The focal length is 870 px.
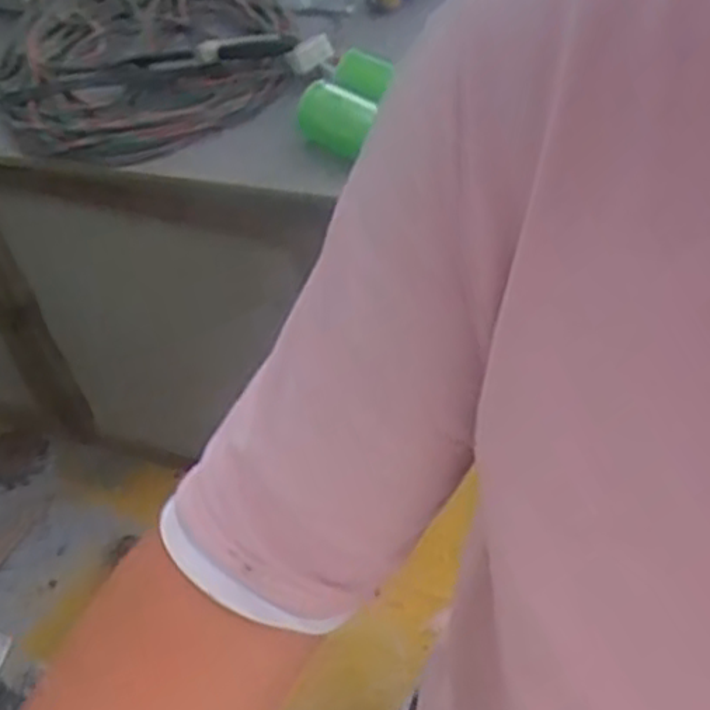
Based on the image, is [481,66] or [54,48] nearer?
[481,66]

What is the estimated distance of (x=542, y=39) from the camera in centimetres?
24.8

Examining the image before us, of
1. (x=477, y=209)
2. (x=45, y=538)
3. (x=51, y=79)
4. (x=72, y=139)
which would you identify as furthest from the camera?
(x=45, y=538)

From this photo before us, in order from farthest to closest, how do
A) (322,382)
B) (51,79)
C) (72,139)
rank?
1. (51,79)
2. (72,139)
3. (322,382)

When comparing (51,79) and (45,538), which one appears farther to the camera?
(45,538)

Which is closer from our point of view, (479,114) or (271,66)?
(479,114)

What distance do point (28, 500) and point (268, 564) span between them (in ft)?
5.266

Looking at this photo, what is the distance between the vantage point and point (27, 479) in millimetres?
1771

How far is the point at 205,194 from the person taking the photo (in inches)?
33.56

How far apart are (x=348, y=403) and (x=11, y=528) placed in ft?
5.377

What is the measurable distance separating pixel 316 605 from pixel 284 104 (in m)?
0.614

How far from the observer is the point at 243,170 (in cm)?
85.0

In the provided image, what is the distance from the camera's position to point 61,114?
86.3 cm

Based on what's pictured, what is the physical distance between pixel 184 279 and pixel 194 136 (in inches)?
5.79

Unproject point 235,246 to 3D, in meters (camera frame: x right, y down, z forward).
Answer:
(-0.123, -0.111, 0.879)

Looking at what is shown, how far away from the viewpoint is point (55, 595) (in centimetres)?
167.8

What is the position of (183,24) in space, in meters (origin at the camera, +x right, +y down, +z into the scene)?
(-0.192, -0.370, 0.952)

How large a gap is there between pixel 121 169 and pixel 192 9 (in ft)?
0.797

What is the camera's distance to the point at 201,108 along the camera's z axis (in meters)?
0.859

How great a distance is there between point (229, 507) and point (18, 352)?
1.088 m

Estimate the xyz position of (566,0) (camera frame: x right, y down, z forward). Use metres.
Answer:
(0.059, -0.100, 0.245)

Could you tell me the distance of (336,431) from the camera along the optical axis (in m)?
0.343

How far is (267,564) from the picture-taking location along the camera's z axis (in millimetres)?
365
